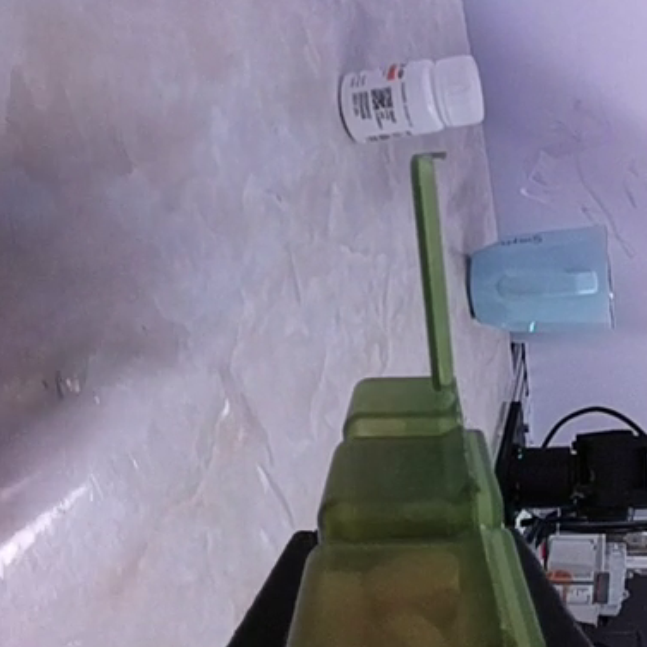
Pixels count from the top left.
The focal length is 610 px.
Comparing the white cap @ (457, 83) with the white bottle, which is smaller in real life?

The white cap

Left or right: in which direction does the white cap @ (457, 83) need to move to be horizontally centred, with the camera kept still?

Left

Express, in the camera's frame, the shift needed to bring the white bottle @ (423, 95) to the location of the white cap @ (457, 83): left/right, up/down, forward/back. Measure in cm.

1.4 centimetres right; 0.5 centimetres up; 0.3 centimetres back

